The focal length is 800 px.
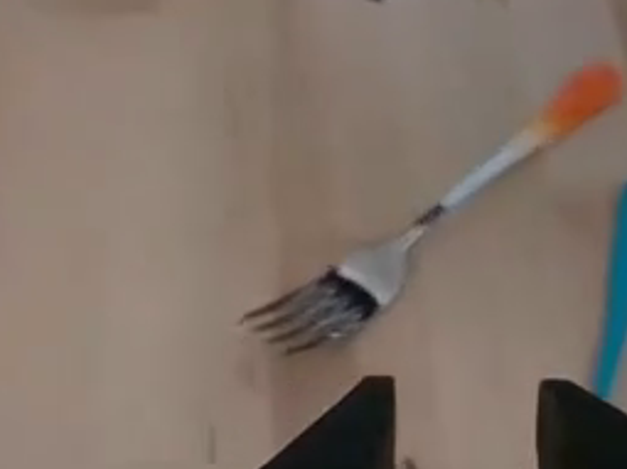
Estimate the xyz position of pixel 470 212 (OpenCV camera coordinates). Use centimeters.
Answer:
(5.3, -0.7, 26.4)

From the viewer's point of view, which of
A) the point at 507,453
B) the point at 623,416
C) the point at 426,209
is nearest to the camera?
the point at 623,416

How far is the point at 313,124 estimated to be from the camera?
28.6 cm

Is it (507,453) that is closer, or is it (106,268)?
(507,453)

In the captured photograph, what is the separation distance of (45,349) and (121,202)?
0.05m

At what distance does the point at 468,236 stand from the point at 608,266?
47mm

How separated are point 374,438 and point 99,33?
0.26 metres

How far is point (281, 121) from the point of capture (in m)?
0.29

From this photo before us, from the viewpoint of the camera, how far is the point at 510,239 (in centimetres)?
25.8

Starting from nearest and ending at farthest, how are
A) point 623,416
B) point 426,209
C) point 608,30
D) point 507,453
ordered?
point 623,416 → point 507,453 → point 426,209 → point 608,30

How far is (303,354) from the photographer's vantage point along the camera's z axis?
238mm

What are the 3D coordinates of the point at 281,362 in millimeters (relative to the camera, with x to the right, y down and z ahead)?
(-9, 38, 236)

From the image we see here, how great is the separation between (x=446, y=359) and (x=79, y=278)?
4.52 inches

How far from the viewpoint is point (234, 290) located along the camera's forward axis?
0.25 meters

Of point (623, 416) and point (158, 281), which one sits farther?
point (158, 281)

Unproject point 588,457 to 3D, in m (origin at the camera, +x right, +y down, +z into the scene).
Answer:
(0.029, 0.023, 0.079)

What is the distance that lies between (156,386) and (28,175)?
0.293ft

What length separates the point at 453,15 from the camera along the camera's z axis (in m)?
0.32

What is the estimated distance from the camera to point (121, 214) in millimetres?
266

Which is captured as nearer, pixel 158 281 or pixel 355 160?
pixel 158 281

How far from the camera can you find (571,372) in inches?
9.14

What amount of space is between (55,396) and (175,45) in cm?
14.0

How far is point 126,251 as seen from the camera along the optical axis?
0.847 ft
